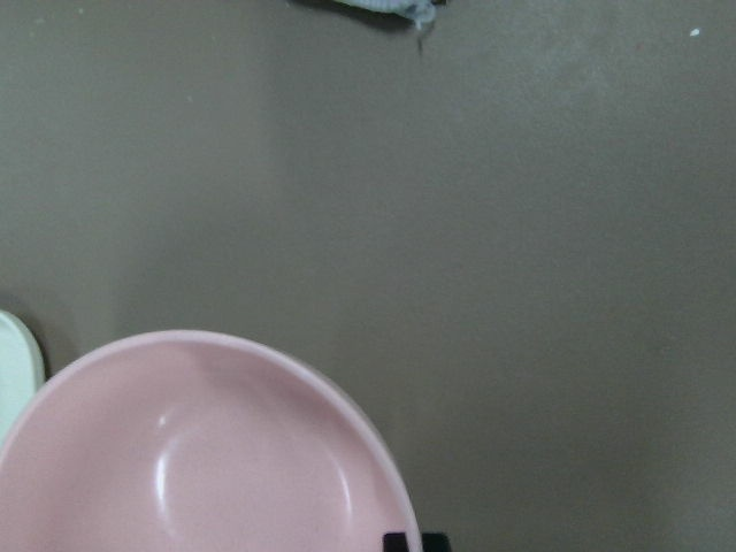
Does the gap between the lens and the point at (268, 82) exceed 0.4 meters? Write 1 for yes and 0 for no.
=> 0
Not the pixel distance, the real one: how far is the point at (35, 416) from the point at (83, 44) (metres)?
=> 0.198 meters
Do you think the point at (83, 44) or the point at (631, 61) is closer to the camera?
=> the point at (631, 61)
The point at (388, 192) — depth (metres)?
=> 0.234 meters
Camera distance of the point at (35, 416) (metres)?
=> 0.188 meters
